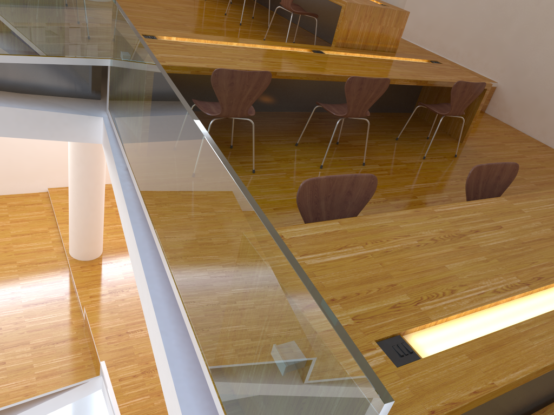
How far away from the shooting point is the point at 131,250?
2.79 metres

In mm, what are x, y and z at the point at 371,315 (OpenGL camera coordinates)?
(266, -304, -1346)

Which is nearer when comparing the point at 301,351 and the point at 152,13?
the point at 301,351

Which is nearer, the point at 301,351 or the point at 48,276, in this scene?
the point at 301,351

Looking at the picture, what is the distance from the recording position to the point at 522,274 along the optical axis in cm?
171

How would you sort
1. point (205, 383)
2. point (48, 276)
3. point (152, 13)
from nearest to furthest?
point (205, 383) → point (152, 13) → point (48, 276)

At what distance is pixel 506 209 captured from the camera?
7.02 ft

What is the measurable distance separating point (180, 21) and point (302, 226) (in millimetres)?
3812

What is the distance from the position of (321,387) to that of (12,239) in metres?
6.60

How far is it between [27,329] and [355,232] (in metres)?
4.96

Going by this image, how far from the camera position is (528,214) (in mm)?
2155

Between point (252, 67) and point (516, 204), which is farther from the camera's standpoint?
point (252, 67)

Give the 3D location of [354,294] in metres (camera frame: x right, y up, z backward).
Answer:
(0.23, -0.26, -1.41)

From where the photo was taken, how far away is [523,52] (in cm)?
540

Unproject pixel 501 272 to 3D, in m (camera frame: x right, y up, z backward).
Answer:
(0.79, -0.23, -1.69)

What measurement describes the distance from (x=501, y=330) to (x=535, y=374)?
0.14 meters

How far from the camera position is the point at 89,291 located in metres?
5.96

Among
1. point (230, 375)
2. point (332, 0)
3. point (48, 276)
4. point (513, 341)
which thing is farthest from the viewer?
point (48, 276)

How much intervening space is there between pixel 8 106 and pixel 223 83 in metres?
1.54

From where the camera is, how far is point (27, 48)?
10.1 feet

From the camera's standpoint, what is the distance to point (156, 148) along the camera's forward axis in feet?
7.69

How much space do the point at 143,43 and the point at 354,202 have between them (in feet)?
4.67

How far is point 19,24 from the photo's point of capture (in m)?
2.97
